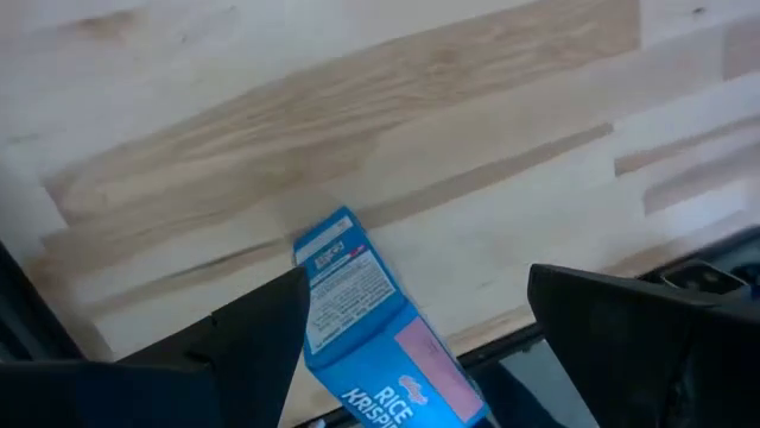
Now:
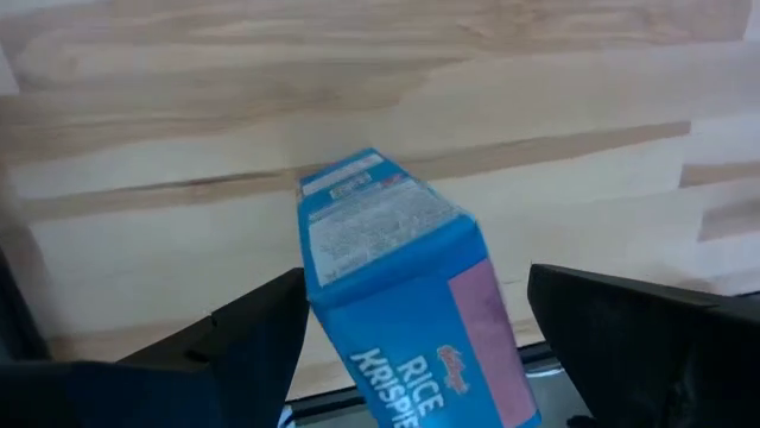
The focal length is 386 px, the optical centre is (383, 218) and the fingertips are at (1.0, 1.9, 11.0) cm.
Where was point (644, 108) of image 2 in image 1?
[568, 122]
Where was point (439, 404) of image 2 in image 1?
[409, 414]
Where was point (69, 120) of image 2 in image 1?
[107, 239]
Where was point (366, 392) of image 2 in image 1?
[357, 415]
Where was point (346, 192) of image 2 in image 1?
[326, 261]
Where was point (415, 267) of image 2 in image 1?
[370, 333]
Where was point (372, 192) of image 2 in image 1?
[343, 262]
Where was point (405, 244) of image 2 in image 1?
[362, 316]
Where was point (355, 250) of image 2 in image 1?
[332, 323]
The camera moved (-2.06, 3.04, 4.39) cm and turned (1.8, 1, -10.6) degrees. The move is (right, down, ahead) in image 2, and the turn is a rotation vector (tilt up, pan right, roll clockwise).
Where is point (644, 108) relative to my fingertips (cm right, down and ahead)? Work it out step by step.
Match in image 1: (568, 122)
Lens distortion: small
Corrected for the turn = (568, 122) rotated by (-1.8, -1, 10.6) degrees = (572, 170)
Shift in x = 572 - 644 = -72 px
Pixels from centre = 572 - 383 = 189 px
Depth = (focal length × move right - pixels from centre × move ahead) / shift = (386 × (-2.06) - 189 × 4.39) / (-72) = (-795.16 - 829.71) / (-72) = -1624.87 / (-72) = 22.6 cm
Right of the camera ≈ 15.5 cm
Down from the camera ≈ -6.4 cm
Offset = (right, down, depth) - fingertips = (15.5, -6.4, 22.6) - (1.0, 1.9, 11.0) = (14.5, -8.3, 11.6) cm
Is that point where the fingertips would close? no
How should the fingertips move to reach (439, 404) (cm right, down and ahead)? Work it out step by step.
Match in image 1: (409, 414)
Lens distortion: small
Corrected for the turn = (409, 414) rotated by (-1.8, -1, 10.6) degrees = (364, 430)
Shift in x = 364 - 439 = -75 px
Pixels from centre = 364 - 383 = -19 px
Depth = (focal length × move right - pixels from centre × move ahead) / shift = (386 × (-2.06) - (-19) × 4.39) / (-75) = (-795.16 - (-83.41)) / (-75) = -711.75 / (-75) = 9.5 cm
Right of the camera = (x - centre x) × depth / focal length = (439 - 383) × 9.5 / 386 = 1.4 cm
Down from the camera = (y - centre y) × depth / focal length = (404 - 218) × 9.5 / 386 = 4.6 cm
Offset = (right, down, depth) - fingertips = (1.4, 4.6, 9.5) - (1.0, 1.9, 11.0) = (0.4, 2.7, -1.5) cm
Is that point where the fingertips would close? no
